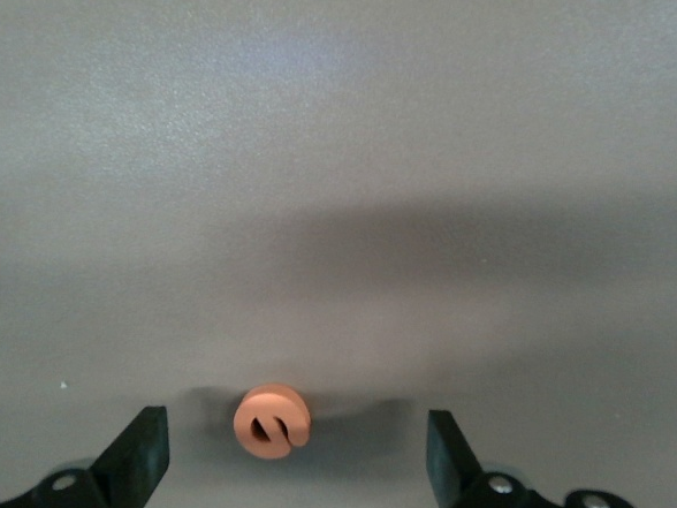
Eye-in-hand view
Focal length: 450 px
Prompt: So how far away from us is the point at <238, 487> in this picture?
Response: Around 16.8 cm.

Prompt: Distance of the point at <603, 70> from the lens?
Response: Around 13.8 cm.

Prompt: Between the point at <85, 475> and the point at <255, 48>, what's closest to the camera?
Response: The point at <85, 475>.

Prompt: Distance, the point at <255, 48> to the point at <238, 487>?
Response: Around 15.7 cm.

Prompt: Check whether the distance from the camera to the point at <299, 160> is below 20 cm.
Response: Yes.

Prompt: What depth would a depth sensor at the camera report for the point at <59, 286>?
Response: Around 15.6 cm.

